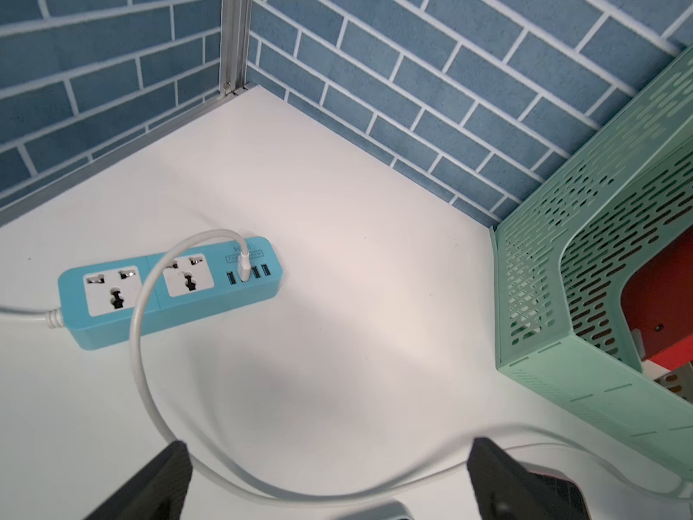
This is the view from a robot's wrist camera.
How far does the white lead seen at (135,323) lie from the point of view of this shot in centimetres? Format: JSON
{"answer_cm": 16.0}
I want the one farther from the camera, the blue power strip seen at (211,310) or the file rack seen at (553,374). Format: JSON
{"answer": "file rack"}
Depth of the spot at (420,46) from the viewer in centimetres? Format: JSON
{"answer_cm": 39.5}
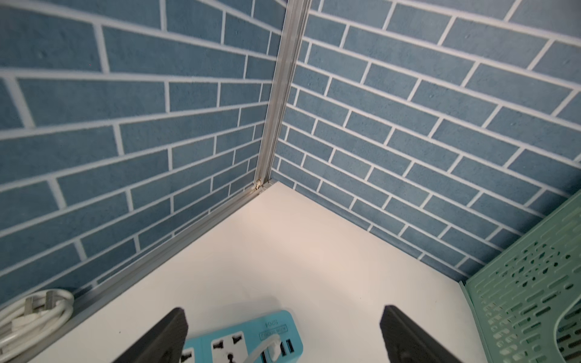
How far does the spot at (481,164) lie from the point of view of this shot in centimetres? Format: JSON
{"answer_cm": 35.2}
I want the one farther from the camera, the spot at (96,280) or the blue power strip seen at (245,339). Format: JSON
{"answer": "spot at (96,280)"}
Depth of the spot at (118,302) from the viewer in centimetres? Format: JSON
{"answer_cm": 23.0}
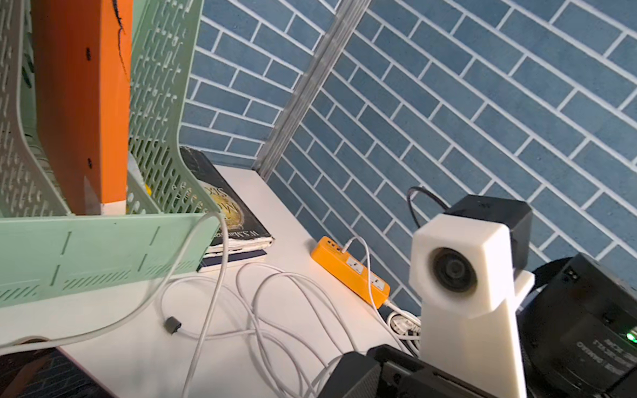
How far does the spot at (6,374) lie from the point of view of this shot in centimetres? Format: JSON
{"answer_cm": 25.2}
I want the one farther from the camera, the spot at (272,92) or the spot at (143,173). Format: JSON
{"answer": "spot at (272,92)"}
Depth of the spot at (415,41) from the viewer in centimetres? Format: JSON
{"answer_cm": 69.2}
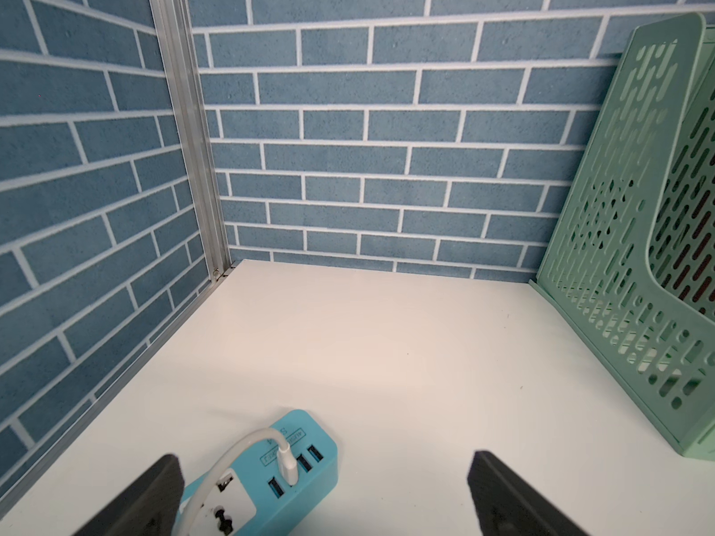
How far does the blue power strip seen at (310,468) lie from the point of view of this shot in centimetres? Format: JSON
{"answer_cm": 17.8}
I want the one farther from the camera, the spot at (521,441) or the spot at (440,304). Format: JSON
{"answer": "spot at (440,304)"}
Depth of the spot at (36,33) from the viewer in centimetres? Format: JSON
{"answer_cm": 24.9}
